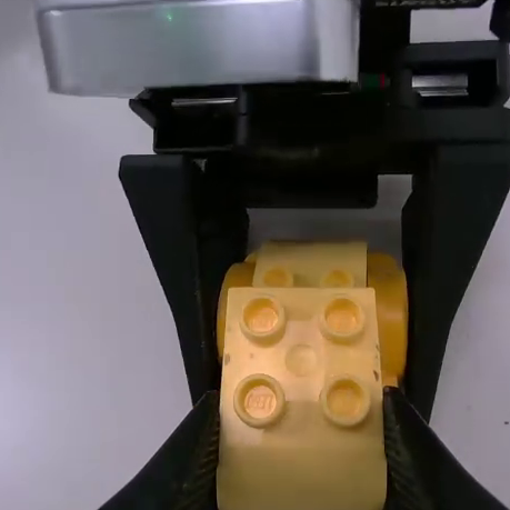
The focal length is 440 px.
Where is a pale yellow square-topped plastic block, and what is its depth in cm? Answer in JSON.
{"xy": [301, 447], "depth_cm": 8.6}
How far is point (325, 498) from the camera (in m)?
0.085
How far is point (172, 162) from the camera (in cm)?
11.3
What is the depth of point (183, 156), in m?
0.114
